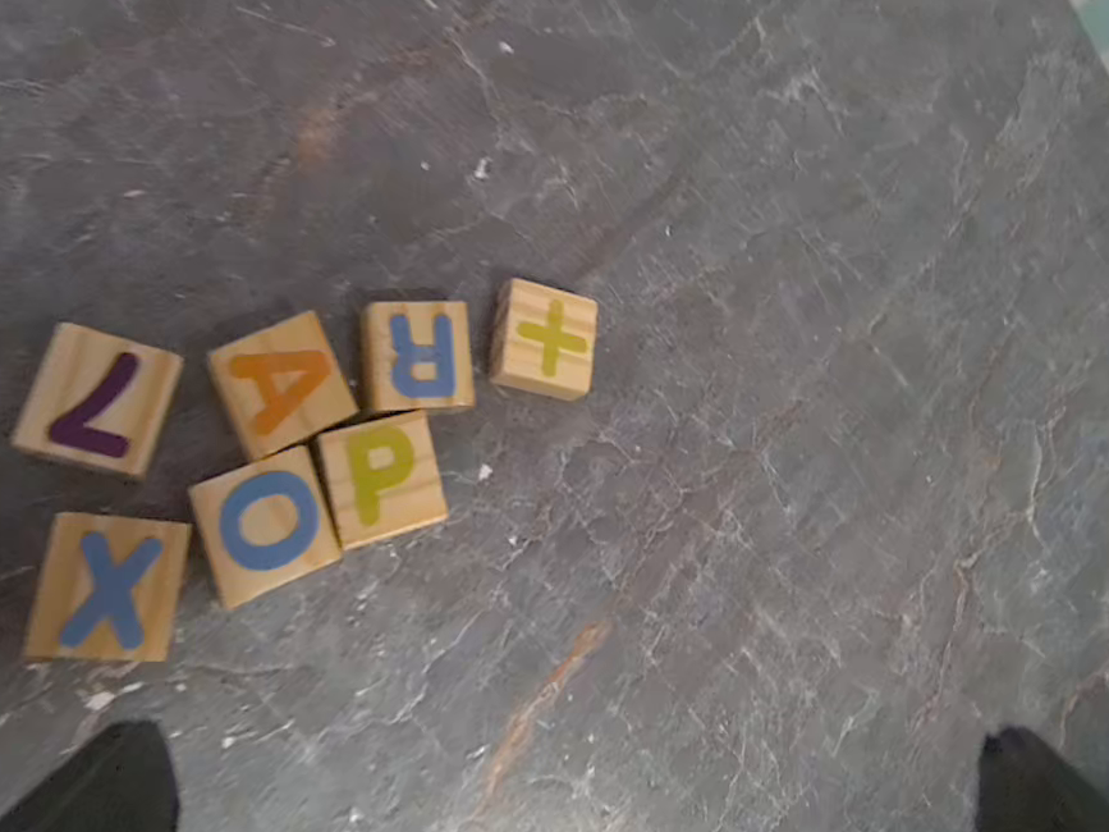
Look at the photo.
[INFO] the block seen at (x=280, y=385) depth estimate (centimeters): 23
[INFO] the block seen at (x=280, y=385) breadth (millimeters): 31
